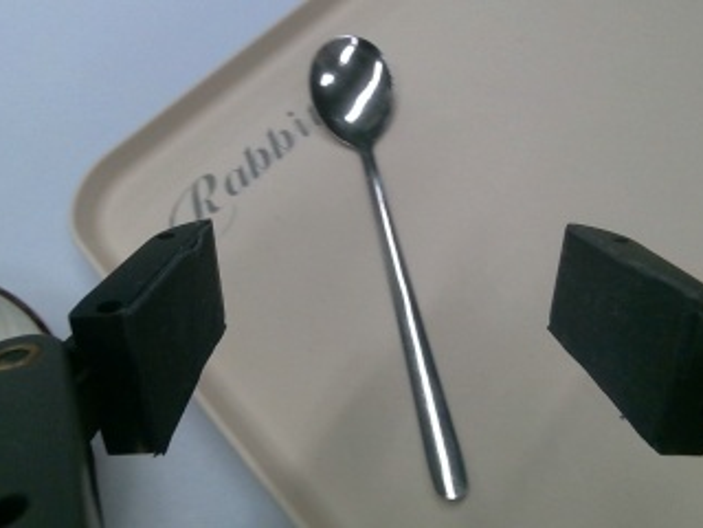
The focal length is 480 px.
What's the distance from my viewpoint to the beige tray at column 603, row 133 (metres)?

About 0.185 m

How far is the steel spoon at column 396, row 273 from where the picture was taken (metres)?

About 0.172 m

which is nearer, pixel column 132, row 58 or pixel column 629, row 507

Pixel column 629, row 507

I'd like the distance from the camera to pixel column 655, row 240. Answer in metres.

About 0.162 m

